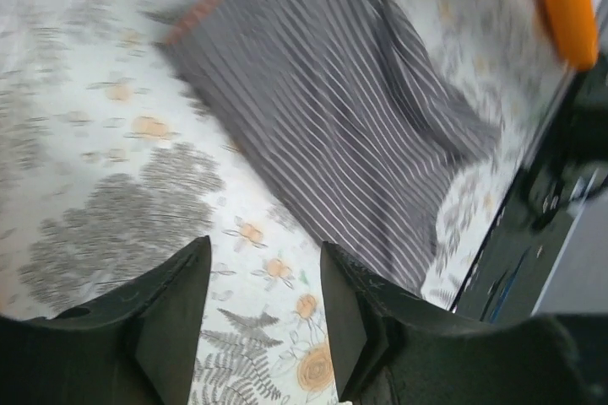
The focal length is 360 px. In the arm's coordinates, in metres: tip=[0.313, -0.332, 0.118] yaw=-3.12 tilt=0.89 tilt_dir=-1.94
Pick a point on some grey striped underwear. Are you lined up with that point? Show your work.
Grey striped underwear: pixel (357, 132)
Going straight down, the gripper lands at: (205, 224)
Offset right in the image ≈ 0.121 m
Offset up in the image ≈ 0.067 m
Image right, in the arm's axes = (cos(yaw), sin(yaw)) = (cos(-3.12), sin(-3.12)) = (-1.000, -0.022)
Image up, in the arm's axes = (-sin(yaw), cos(yaw)) = (0.022, -1.000)
Move = offset right × image right + offset up × image up = 0.121 × (-1.000, -0.022) + 0.067 × (0.022, -1.000) = (-0.120, -0.070) m
Goal = tip + move = (0.313, -0.332) + (-0.120, -0.070) = (0.193, -0.402) m
Distance to move = √((-0.120)² + (-0.070)²) = 0.139 m
Lined up (within 0.02 m)? 0.139 ≥ 0.02, so no
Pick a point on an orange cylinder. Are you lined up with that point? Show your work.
Orange cylinder: pixel (581, 44)
Going straight down, the gripper lands at: (205, 224)
Offset right in the image ≈ 0.376 m
Offset up in the image ≈ 0.167 m
Image right, in the arm's axes = (cos(yaw), sin(yaw)) = (cos(-3.12), sin(-3.12)) = (-1.000, -0.022)
Image up, in the arm's axes = (-sin(yaw), cos(yaw)) = (0.022, -1.000)
Move = offset right × image right + offset up × image up = 0.376 × (-1.000, -0.022) + 0.167 × (0.022, -1.000) = (-0.372, -0.175) m
Goal = tip + move = (0.313, -0.332) + (-0.372, -0.175) = (-0.059, -0.507) m
Distance to move = √((-0.372)² + (-0.175)²) = 0.411 m
Lined up (within 0.02 m)? 0.411 ≥ 0.02, so no
